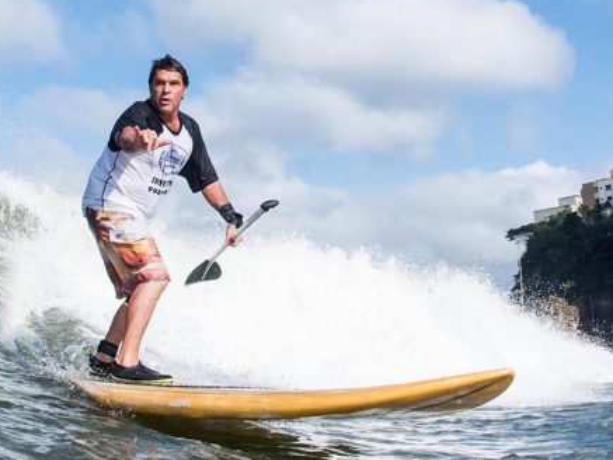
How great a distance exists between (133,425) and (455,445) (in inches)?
82.5

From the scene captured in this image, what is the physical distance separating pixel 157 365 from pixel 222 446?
3.59 metres

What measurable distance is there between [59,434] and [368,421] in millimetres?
2658

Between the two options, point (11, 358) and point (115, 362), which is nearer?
point (115, 362)

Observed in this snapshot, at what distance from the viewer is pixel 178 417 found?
4648 millimetres

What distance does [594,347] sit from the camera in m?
23.8

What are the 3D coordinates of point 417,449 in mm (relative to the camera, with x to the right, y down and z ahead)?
(701, 1388, 5156)

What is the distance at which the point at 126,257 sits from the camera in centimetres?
505

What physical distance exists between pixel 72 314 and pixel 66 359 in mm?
2198

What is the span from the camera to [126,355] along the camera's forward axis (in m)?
4.99

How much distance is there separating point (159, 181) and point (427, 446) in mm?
2408

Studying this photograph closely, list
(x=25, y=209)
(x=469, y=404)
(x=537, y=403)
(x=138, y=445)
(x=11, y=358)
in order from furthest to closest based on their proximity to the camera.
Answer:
(x=25, y=209)
(x=537, y=403)
(x=11, y=358)
(x=469, y=404)
(x=138, y=445)

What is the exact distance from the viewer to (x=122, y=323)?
529 cm

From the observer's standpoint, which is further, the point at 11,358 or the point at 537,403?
the point at 537,403

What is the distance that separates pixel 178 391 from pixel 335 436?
1216 millimetres

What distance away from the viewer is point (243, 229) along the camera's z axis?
5587 millimetres

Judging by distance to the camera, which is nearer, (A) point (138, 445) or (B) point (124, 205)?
(A) point (138, 445)

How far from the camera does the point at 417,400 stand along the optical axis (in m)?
4.66

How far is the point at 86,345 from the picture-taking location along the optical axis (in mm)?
7491

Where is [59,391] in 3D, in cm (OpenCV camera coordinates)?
(-155, 102, 527)

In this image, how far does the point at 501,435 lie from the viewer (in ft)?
19.1

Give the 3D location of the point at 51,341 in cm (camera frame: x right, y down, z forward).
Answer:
(-224, 98, 738)

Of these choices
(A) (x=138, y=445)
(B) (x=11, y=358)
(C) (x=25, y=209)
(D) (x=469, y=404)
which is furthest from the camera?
(C) (x=25, y=209)
